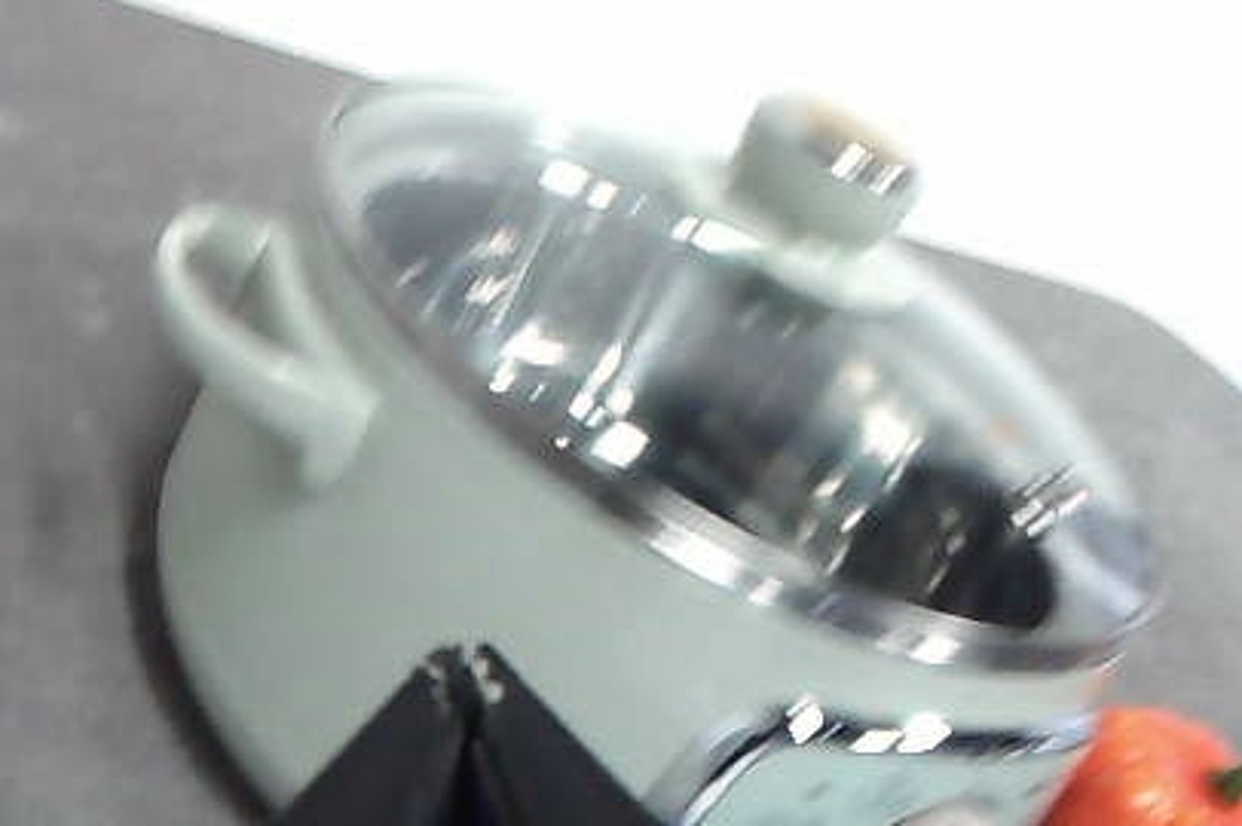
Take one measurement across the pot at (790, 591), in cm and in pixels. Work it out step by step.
True span ≈ 23.9 cm
Edge pixels: (184, 356), (1144, 612)
Span in pixels = sqrt((1144 - 184)^2 + (612 - 356)^2) = 994 px
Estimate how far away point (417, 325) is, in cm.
28.6
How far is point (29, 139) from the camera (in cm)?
59.6
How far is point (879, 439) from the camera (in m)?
0.43
